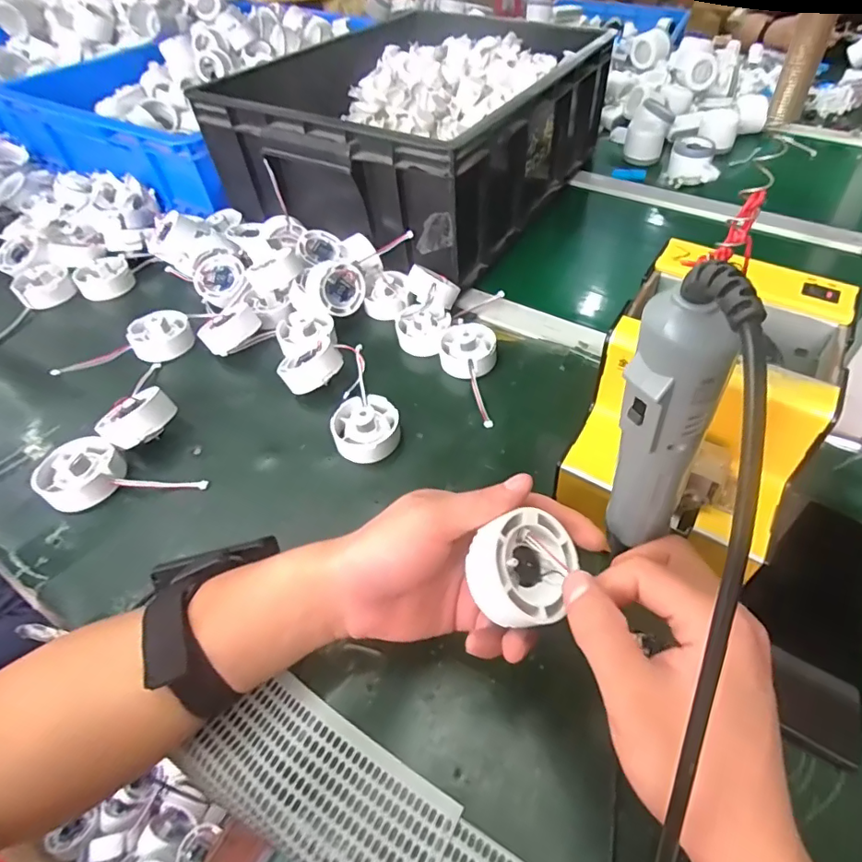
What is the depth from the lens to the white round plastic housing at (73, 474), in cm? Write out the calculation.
Edge pixels: (49, 505), (110, 444)
Actual span across the line of sight ≈ 6.7 cm
Apparent span = √((110 − 49)² + (505 − 444)²) = 86 px
Focal length ≈ 520 px
Distance = focal length × actual span ÷ apparent span = 520 × 6.7 ÷ 86 = 40.5 cm
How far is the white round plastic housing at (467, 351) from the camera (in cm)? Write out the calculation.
Edge pixels: (466, 321), (466, 380)
Actual span across the line of sight ≈ 5.7 cm
Apparent span = 380 − 321 = 59 px
Distance = focal length × actual span ÷ apparent span = 520 × 5.7 ÷ 59 = 50.2 cm
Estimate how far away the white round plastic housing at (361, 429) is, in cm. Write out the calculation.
Edge pixels: (329, 430), (401, 430)
Actual span across the line of sight ≈ 6.1 cm
Apparent span = 401 − 329 = 72 px
Distance = focal length × actual span ÷ apparent span = 520 × 6.1 ÷ 72 = 44.1 cm
